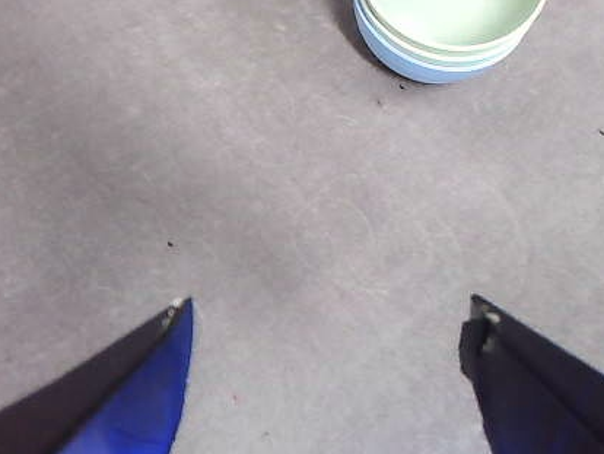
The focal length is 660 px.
(1) What's the z-distance of the grey counter at (115,98) from the camera?
Solution: It's roughly 49.6 centimeters from the lens.
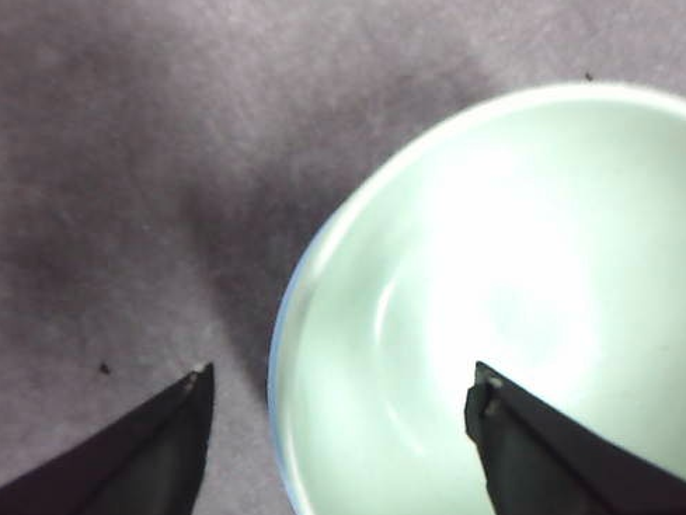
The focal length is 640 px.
(2) What's the z-distance of the green bowl at (557,340) from the camera?
Solution: It's roughly 22.9 centimeters from the lens.
